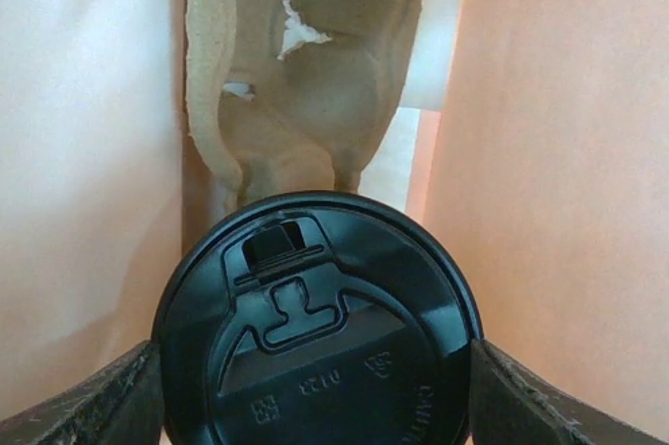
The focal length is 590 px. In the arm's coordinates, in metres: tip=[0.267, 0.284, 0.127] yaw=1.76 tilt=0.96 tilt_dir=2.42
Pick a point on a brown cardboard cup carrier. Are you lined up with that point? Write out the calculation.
Brown cardboard cup carrier: pixel (304, 8)
Spot straight below the gripper: (319, 350)
Error right in the picture: about 0.057 m (measured parallel to the ground, though from here the point appears left of the landing spot)
Error up in the picture: about 0.087 m
Picture right, in the arm's axes = (cos(yaw), sin(yaw)) = (cos(1.76), sin(1.76)) = (-0.188, 0.982)
Picture up, in the arm's axes = (-sin(yaw), cos(yaw)) = (-0.982, -0.188)
Move = error right * picture right + error up * picture up = 0.057 * (-0.188, 0.982) + 0.087 * (-0.982, -0.188) = (-0.096, 0.040) m
Target = tip + move = (0.267, 0.284) + (-0.096, 0.040) = (0.171, 0.324) m
Distance to move = sqrt((-0.096)^2 + 0.040^2) = 0.104 m
Lined up (within 0.02 m)? 0.104 >= 0.02, so no
